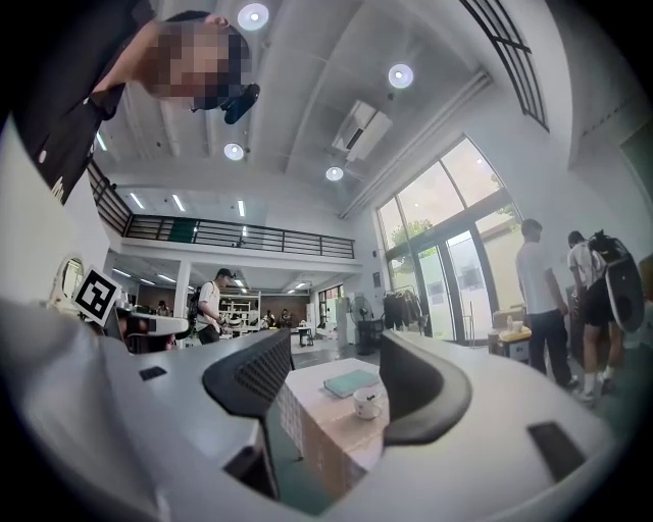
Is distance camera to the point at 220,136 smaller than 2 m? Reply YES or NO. NO
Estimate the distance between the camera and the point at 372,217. approx. 5.04 m
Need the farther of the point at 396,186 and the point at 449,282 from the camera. the point at 396,186
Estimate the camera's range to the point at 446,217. approx. 3.04 m
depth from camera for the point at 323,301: approx. 7.30 m
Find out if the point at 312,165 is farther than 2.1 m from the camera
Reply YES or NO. YES
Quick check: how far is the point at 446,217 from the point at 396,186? approx. 1.85 m
